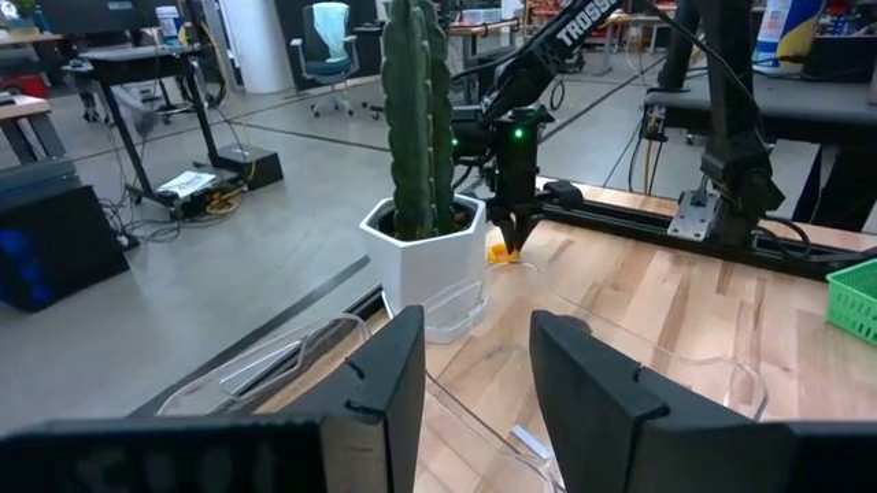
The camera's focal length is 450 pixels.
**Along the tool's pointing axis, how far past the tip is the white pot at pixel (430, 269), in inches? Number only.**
13.2

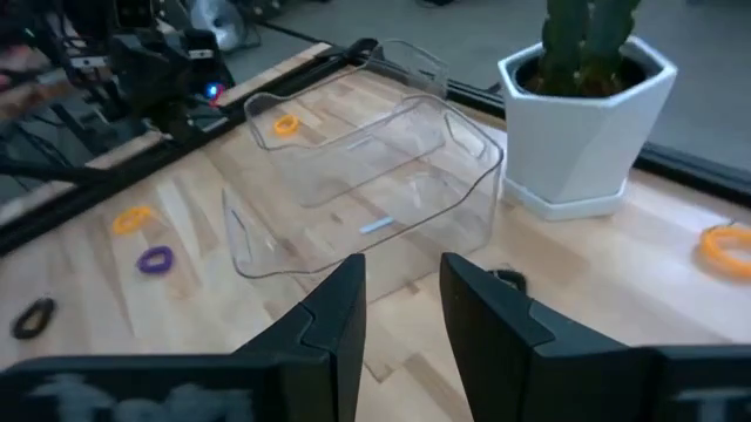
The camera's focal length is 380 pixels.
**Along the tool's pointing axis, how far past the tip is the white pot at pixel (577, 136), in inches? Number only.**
8.8

